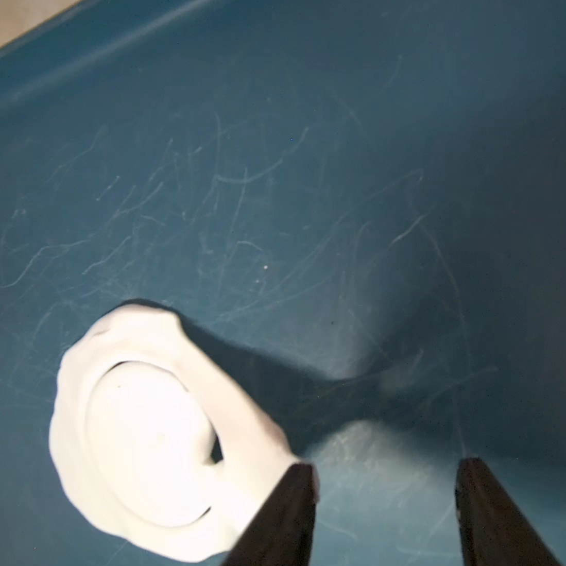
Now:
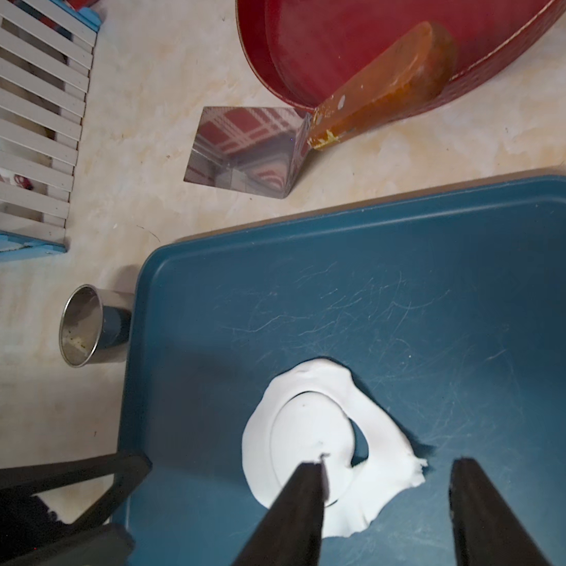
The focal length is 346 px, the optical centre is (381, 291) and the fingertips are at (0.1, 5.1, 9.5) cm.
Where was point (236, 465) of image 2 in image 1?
[56, 488]
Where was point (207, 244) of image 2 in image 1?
out of view
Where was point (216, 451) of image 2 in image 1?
[23, 476]
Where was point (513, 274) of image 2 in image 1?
[417, 63]
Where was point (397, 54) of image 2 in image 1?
out of view
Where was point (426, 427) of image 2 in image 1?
[316, 376]
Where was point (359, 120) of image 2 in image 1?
out of view
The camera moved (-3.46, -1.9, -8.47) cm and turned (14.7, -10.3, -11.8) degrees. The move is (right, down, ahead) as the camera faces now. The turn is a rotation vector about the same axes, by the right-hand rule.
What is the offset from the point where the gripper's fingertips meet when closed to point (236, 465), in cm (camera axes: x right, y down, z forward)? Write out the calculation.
In image 1: (56, 488)
Lens distortion: small
With the camera's turn undone = (56, 488) rotated by (-14.7, 10.3, 11.8) degrees = (78, 511)
Parallax in x = 78 - 236 = -158 px
Pixels from centre = 78 - 381 = -303 px
Depth = (focal length · move right - pixels from centre · move ahead) / parallax = (346 · (-3.46) - (-303) · (-8.47)) / (-158) = (-1197.16 - 2566.41) / (-158) = -3763.57 / (-158) = 23.8 cm
Right of the camera ≈ -10.1 cm
Down from the camera ≈ 11.3 cm
Offset = (right, down, depth) - fingertips = (-10.1, 11.3, 23.8) - (0.1, 5.1, 9.5) = (-10.2, 6.2, 14.3) cm
Between the fingers? no
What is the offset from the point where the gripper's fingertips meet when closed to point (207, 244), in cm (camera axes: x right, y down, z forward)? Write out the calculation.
In image 1: out of view, so can't triangulate
Depth ≈ 29.3 cm
Right of the camera ≈ -14.8 cm
Down from the camera ≈ -3.7 cm
Offset = (right, down, depth) - fingertips = (-14.8, -3.7, 29.3) - (0.1, 5.1, 9.5) = (-14.9, -8.8, 19.8) cm
Between the fingers? no
